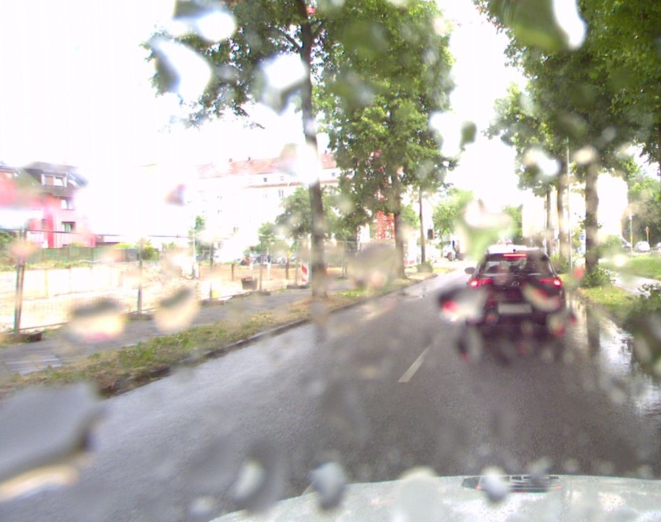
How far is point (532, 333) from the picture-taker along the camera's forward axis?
30.8 ft

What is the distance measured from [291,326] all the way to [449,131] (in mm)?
18674

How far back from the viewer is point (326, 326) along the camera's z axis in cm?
1360

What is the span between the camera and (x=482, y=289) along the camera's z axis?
380 inches

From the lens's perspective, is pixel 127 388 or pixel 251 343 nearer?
pixel 127 388

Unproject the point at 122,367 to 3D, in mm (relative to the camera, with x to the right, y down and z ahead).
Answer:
(-2556, 1375, 9016)

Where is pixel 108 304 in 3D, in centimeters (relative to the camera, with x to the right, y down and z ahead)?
(-1606, 326, 5327)

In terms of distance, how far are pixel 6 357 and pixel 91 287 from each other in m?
63.0

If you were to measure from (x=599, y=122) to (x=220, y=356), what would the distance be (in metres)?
14.4

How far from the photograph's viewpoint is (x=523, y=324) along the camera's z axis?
9.38 m

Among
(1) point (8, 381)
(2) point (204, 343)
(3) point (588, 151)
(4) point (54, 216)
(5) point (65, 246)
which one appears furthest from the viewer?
(4) point (54, 216)

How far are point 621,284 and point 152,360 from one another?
17.5m

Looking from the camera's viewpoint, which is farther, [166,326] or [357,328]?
[166,326]

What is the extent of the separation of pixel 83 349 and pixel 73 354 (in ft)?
2.36

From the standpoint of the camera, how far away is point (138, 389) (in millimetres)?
8487

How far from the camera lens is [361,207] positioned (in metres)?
28.7

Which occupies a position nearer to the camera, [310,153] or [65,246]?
[310,153]

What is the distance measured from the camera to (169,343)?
36.7 feet

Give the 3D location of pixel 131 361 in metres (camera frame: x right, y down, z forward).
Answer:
(-2.59, 1.38, 9.53)

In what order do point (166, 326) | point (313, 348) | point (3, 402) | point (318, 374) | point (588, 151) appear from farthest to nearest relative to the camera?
point (588, 151), point (166, 326), point (313, 348), point (318, 374), point (3, 402)

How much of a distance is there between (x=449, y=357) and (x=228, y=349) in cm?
374

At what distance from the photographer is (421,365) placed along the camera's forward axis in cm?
806

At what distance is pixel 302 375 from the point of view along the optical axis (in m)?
8.17
